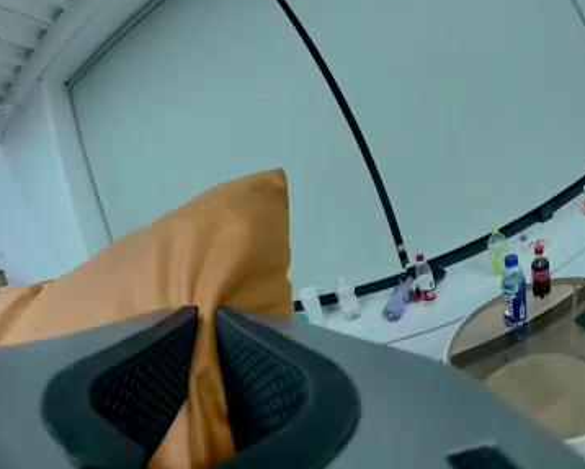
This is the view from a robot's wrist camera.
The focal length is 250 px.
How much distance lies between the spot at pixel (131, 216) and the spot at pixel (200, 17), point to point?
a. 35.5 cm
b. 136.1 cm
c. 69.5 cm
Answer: b. 136.1 cm
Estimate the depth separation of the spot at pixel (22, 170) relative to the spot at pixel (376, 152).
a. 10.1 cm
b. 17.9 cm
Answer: b. 17.9 cm
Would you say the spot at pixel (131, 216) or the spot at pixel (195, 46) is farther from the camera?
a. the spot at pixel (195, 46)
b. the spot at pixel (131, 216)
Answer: b. the spot at pixel (131, 216)
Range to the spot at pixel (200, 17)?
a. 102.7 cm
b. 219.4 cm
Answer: a. 102.7 cm
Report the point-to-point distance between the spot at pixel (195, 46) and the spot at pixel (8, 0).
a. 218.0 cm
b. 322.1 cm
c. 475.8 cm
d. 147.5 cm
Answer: d. 147.5 cm
